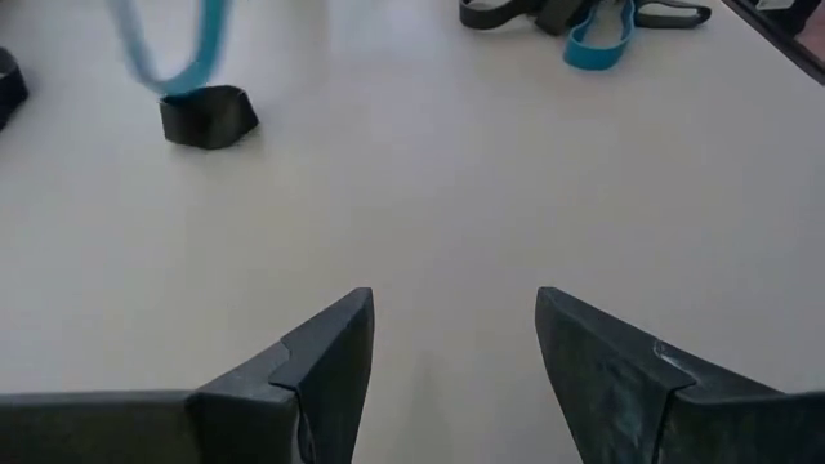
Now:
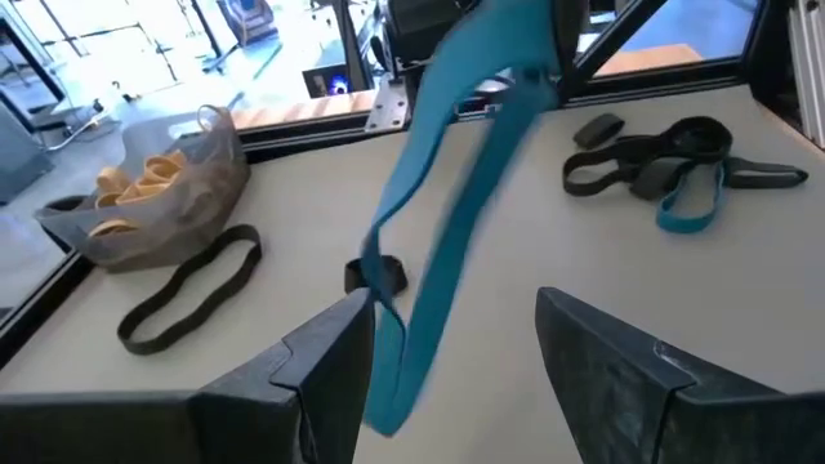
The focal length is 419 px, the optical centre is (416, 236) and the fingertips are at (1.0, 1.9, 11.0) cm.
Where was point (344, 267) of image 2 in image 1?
[158, 102]
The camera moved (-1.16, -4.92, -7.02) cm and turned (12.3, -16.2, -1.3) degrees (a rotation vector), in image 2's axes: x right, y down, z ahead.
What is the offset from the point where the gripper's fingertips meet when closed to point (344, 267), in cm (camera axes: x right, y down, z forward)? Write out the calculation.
Match in image 1: (158, 102)
Lens distortion: small
Corrected for the turn = (158, 102) rotated by (-12.3, 16.2, 1.3) degrees = (309, 202)
Parallax in y = 202 - 267 = -65 px
Pixels from centre = 202 - 236 = -34 px
Depth = (focal length * move down - pixels from centre * move ahead) / parallax = (419 * (-4.92) - (-34) * (-7.02)) / (-65) = (-2061.48 - 238.68) / (-65) = -2300.16 / (-65) = 35.4 cm
Right of the camera = (x - centre x) * depth / focal length = (344 - 416) * 35.4 / 419 = -6.1 cm
Down from the camera = (y - centre y) * depth / focal length = (267 - 236) * 35.4 / 419 = 2.6 cm
Offset = (right, down, depth) - fingertips = (-6.1, 2.6, 35.4) - (1.0, 1.9, 11.0) = (-7.1, 0.7, 24.4) cm
If I closed now, would that point be between the fingertips? no
